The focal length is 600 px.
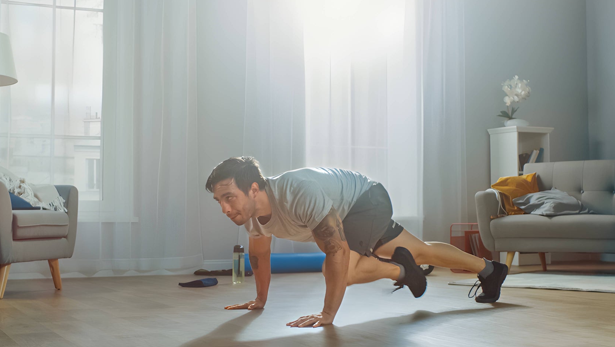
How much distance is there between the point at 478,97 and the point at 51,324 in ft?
14.5

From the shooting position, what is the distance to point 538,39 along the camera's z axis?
5847 millimetres

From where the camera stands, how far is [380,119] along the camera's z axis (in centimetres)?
494

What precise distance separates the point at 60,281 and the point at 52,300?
21.2 inches

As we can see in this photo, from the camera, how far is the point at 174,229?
413 cm

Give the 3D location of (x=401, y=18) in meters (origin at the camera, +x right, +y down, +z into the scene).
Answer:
(0.79, -1.30, 5.09)

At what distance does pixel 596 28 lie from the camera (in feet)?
19.5

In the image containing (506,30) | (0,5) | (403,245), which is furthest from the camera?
(506,30)

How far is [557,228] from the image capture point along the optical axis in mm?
3887

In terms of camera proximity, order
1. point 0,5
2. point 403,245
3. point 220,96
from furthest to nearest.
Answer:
point 220,96, point 0,5, point 403,245

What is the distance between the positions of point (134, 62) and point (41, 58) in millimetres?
592

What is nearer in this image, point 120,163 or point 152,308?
point 152,308

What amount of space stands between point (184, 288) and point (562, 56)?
176 inches

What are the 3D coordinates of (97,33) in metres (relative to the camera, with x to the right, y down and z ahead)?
(-1.42, -0.94, 4.09)

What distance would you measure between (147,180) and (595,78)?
14.6ft

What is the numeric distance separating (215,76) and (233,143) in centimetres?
51

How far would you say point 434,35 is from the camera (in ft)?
17.0

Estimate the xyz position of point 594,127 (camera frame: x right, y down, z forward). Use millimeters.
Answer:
(2821, -446, 5952)

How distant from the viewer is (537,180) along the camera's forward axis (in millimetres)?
4568

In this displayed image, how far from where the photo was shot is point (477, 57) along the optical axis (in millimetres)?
5543

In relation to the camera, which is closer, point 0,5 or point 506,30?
point 0,5

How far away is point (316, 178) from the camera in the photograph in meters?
2.00

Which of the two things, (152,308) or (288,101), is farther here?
(288,101)
